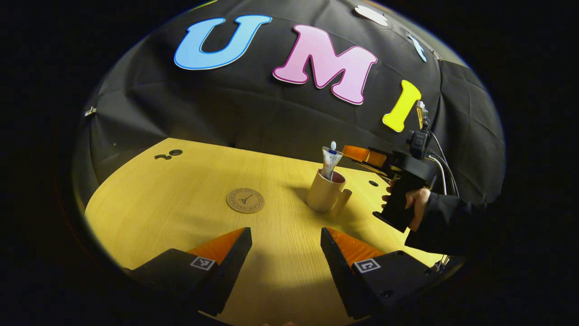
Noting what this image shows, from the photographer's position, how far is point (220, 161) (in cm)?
43.8

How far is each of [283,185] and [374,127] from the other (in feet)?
1.54

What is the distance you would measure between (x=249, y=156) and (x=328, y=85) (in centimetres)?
41.2

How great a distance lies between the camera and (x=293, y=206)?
33.7cm

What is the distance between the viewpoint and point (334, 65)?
36.8 centimetres

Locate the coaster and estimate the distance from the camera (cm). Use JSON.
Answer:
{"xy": [244, 199], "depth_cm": 31.4}

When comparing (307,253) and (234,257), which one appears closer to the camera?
(234,257)

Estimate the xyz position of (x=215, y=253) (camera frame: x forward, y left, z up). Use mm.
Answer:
(83, 59, -77)

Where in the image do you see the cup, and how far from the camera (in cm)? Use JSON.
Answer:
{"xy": [325, 192], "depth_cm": 31.7}

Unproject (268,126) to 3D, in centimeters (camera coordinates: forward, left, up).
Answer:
(50.9, 7.8, 17.0)

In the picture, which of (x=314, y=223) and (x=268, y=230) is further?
(x=314, y=223)

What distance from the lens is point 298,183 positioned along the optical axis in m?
0.44

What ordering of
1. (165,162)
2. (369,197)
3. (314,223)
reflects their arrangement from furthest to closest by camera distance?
(369,197) > (165,162) > (314,223)

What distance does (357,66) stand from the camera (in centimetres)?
36.7

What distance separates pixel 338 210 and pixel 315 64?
504mm

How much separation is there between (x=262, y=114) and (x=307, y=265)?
0.51 meters

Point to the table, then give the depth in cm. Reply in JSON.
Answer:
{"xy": [181, 217], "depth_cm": 20.8}

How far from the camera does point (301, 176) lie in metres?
0.48

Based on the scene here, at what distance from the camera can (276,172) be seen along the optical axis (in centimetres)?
47.0

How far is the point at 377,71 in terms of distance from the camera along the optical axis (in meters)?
0.38
